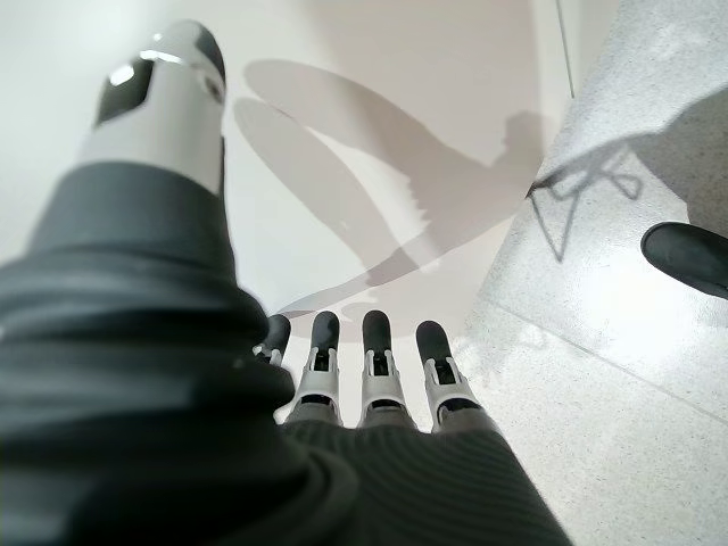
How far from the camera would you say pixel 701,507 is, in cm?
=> Roughly 50.5 centimeters.
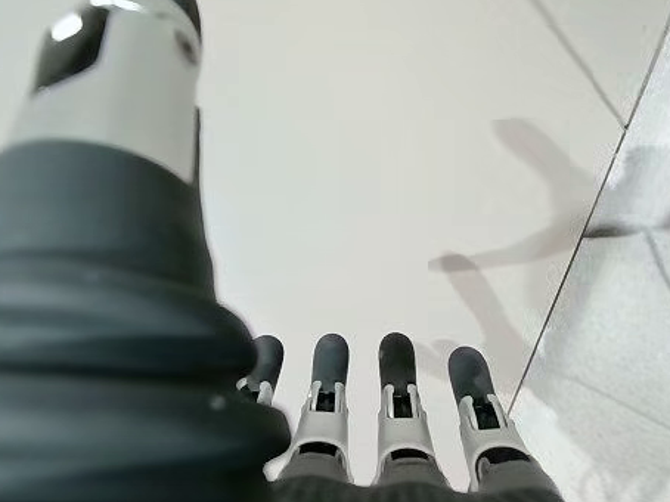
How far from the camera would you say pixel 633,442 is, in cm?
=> Roughly 58.1 centimeters.
